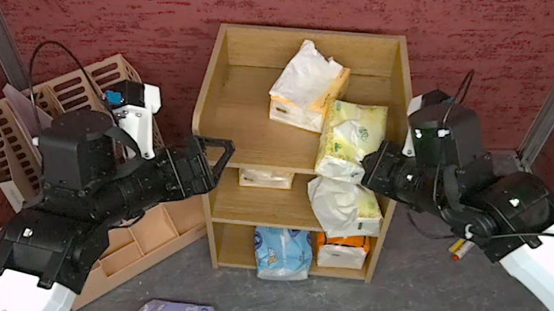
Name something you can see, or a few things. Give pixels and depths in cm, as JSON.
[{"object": "small beige tissue box", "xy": [249, 179], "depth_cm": 91.8}, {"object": "wooden slotted desk organizer", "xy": [127, 242], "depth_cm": 98.2}, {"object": "blue tissue pack", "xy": [280, 253], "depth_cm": 96.9}, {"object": "lavender paper folder", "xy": [33, 118], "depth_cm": 95.0}]
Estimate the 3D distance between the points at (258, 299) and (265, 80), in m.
0.421
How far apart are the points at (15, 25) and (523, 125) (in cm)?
117.1
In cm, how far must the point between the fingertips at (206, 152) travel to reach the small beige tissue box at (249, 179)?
26.1
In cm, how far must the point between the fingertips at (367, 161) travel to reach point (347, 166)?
2.9
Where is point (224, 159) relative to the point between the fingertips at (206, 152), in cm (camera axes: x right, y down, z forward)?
2.8, 1.3, -5.0
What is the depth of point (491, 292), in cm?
99.7
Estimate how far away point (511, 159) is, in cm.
123.3
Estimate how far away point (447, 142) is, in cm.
50.1
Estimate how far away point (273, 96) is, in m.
0.797
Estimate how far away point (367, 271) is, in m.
0.966
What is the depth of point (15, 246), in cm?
45.1
